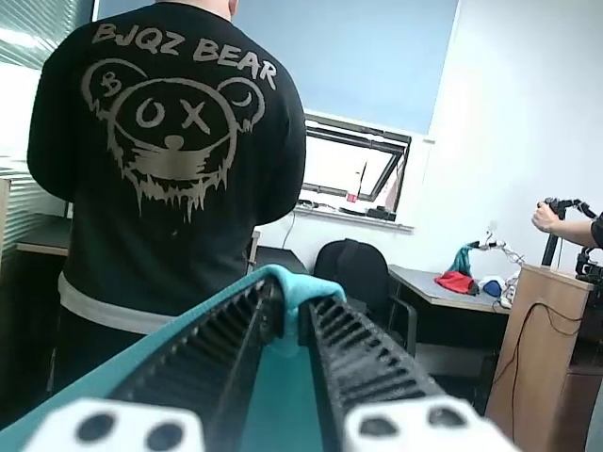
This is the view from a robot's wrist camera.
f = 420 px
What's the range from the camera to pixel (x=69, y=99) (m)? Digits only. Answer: 0.64
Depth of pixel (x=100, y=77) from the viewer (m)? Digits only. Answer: 0.63
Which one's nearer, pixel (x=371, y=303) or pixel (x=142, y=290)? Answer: pixel (x=142, y=290)
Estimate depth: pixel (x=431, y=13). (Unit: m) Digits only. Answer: 2.29
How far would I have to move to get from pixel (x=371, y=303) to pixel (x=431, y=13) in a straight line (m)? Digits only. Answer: 1.58
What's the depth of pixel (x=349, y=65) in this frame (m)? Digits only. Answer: 2.26
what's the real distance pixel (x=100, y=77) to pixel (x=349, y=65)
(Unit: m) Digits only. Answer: 1.83
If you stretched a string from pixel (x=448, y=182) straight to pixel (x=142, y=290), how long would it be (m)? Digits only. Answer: 2.09
